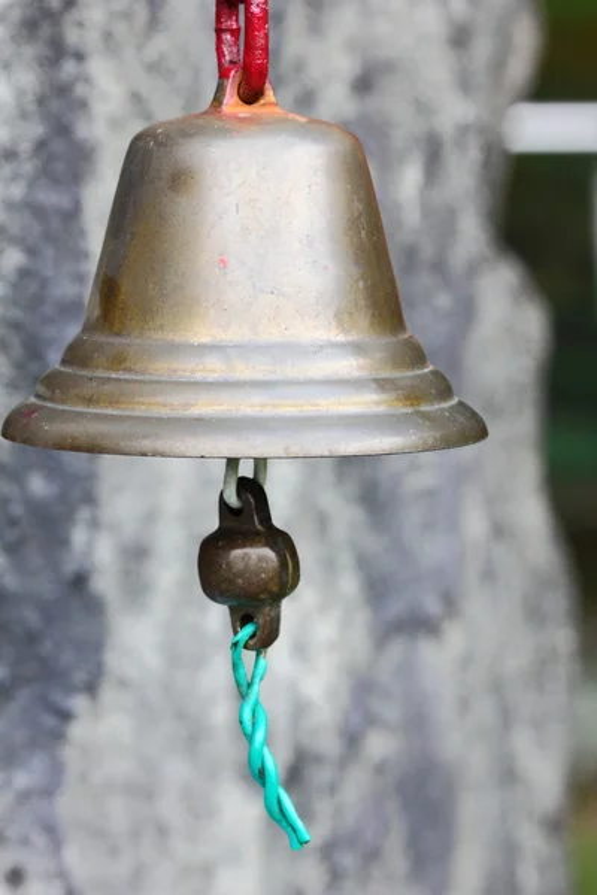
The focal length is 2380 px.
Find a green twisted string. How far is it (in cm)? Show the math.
Pixel: (258, 742)
Opposite edges: (238, 634), (294, 849)
Apparent size = √((294 − 238)² + (849 − 634)²) = 222 px
Real size ≈ 6.4 cm
Depth = focal length × real size / apparent size = 2380 × 6.4 / 222 = 68.6 cm
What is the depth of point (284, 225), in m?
0.692
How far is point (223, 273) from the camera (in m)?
0.687
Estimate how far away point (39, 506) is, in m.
0.903
